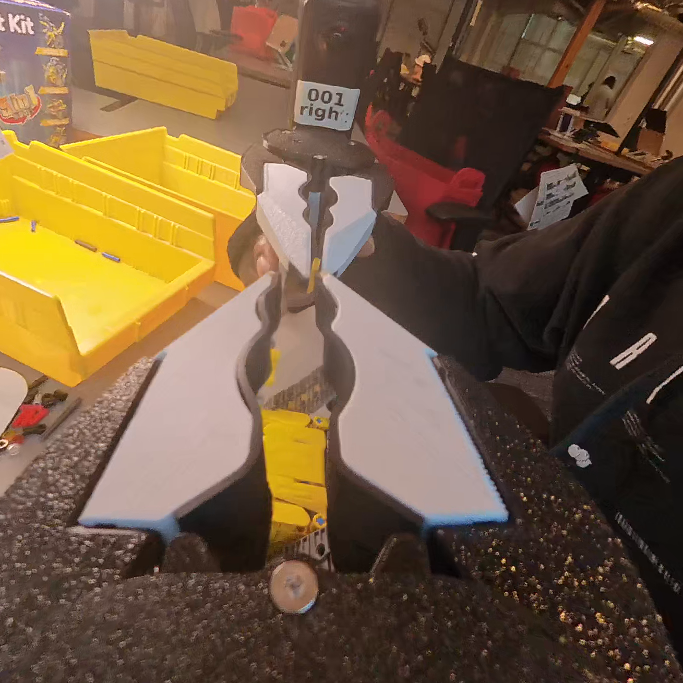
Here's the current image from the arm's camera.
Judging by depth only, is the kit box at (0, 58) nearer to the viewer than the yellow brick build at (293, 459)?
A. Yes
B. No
B
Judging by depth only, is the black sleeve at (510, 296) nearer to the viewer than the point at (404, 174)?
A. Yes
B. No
A
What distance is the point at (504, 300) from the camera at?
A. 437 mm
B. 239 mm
A
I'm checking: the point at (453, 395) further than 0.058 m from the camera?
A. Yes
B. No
A
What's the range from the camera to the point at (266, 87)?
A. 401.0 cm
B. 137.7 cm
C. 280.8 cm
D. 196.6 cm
B
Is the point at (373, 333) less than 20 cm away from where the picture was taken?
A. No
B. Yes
B
